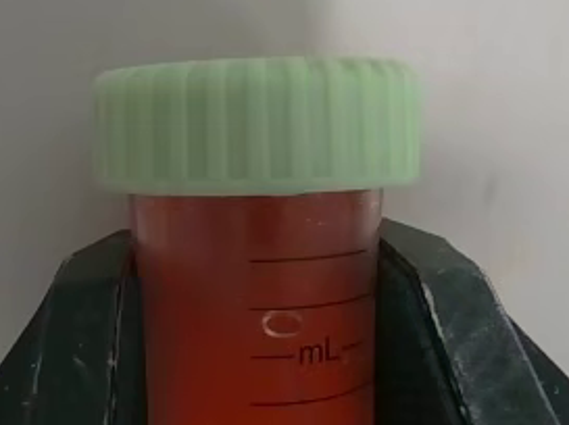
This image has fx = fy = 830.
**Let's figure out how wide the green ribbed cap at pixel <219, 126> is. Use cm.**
1.3 centimeters

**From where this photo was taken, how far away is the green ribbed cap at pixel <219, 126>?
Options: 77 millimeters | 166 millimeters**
77 millimeters

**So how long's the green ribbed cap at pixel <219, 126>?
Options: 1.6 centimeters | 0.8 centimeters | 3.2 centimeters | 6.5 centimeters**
3.2 centimeters

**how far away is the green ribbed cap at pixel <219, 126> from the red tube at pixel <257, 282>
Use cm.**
1.5 centimeters

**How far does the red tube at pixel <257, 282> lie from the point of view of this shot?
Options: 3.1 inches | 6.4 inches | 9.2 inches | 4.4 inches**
3.1 inches

